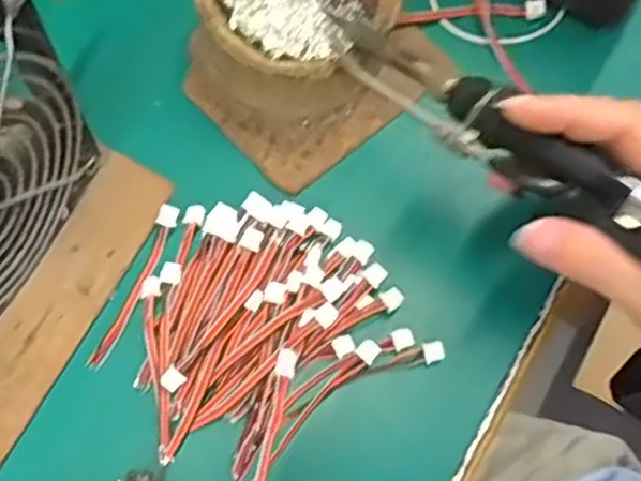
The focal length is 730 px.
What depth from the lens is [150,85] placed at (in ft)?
1.130

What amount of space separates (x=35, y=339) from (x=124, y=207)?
68mm

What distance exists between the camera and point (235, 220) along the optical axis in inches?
11.86

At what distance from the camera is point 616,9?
13.64 inches

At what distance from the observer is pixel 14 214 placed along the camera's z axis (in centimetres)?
26.9

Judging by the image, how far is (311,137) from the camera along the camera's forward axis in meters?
0.331

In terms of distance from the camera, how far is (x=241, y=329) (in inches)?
11.42

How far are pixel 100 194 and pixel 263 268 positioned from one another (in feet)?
0.268

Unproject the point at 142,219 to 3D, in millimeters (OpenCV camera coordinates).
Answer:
(-78, -8, 309)

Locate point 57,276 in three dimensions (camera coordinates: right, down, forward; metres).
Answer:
(-0.112, 0.016, 0.298)

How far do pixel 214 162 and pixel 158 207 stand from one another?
1.30 inches

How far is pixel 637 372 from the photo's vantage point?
329 millimetres

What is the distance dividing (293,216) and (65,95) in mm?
101

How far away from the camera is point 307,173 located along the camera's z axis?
32.8cm

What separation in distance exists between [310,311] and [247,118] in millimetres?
97

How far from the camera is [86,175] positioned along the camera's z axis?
0.309m

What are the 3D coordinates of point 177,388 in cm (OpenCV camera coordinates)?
(-5.8, 5.9, 28.1)

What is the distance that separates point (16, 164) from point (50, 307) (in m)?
0.068
